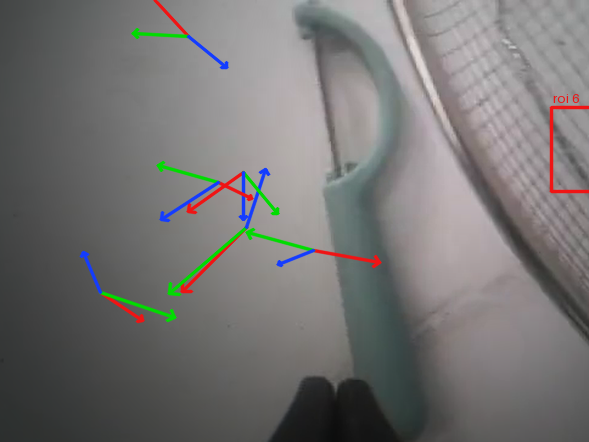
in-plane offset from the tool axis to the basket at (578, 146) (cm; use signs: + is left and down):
(-9, -4)
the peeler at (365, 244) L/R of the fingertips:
right
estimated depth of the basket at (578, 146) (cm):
22
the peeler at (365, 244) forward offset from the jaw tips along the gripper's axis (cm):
10
